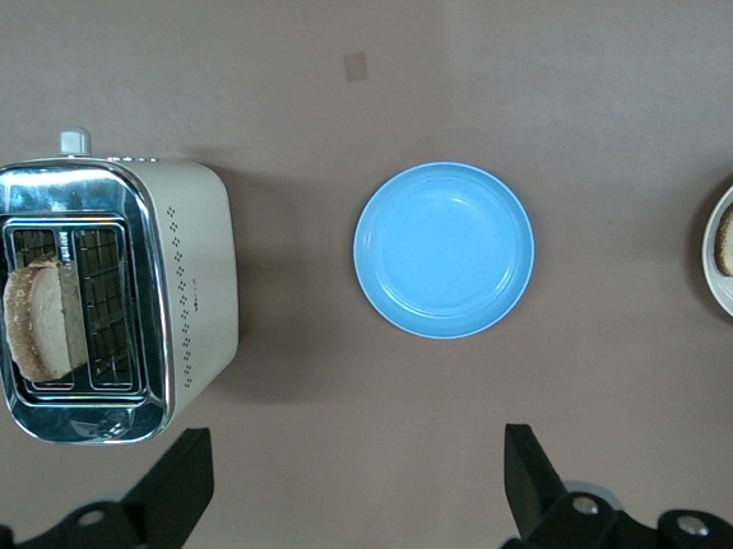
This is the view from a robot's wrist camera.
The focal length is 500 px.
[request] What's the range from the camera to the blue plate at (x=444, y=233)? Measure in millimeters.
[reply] 558mm
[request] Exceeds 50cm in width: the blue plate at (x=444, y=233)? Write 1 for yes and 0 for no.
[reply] 0
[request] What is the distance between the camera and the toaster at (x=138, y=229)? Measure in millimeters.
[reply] 397mm
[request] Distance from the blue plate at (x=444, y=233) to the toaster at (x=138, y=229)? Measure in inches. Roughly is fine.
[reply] 12in
